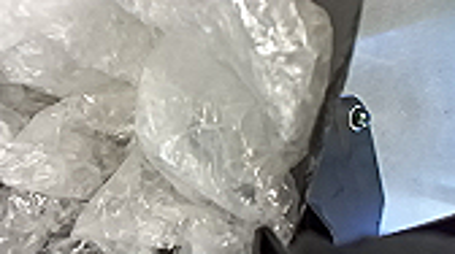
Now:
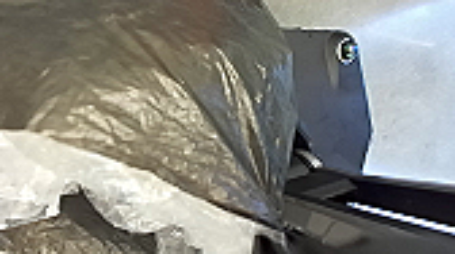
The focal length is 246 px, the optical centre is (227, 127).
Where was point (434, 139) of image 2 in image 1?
[420, 173]
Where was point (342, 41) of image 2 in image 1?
[353, 109]
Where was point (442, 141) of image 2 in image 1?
[427, 174]
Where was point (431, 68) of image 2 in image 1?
[415, 106]
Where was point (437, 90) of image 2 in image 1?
[421, 126]
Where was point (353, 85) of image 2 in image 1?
[364, 151]
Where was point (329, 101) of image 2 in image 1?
[342, 172]
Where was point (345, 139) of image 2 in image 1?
[359, 211]
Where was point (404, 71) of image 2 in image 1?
[392, 110]
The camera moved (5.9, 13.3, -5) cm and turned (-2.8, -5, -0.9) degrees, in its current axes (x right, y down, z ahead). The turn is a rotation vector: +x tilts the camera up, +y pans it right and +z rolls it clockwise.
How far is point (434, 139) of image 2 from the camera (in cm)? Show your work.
In image 1: (420, 173)
Lens distortion: small
With the camera's turn undone = (420, 173) rotated by (2.8, 5, 0.9) degrees = (455, 167)
Parallax in y = 167 - 139 = 28 px
Pixels from centre = 167 - 127 = 40 px
Depth = (focal length × move down - pixels from centre × move ahead) / parallax = (246 × 13.3 - 40 × (-5)) / 28 = (3271.8 - (-200)) / 28 = 3471.8 / 28 = 124.0 cm
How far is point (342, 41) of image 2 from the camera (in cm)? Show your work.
In image 1: (353, 109)
Lens distortion: small
With the camera's turn undone = (353, 109) rotated by (2.8, 5, 0.9) degrees = (383, 98)
Parallax in y = 98 - 41 = 57 px
Pixels from centre = 98 - 127 = -29 px
Depth = (focal length × move down - pixels from centre × move ahead) / parallax = (246 × 13.3 - (-29) × (-5)) / 57 = (3271.8 - 145) / 57 = 3126.8 / 57 = 54.9 cm
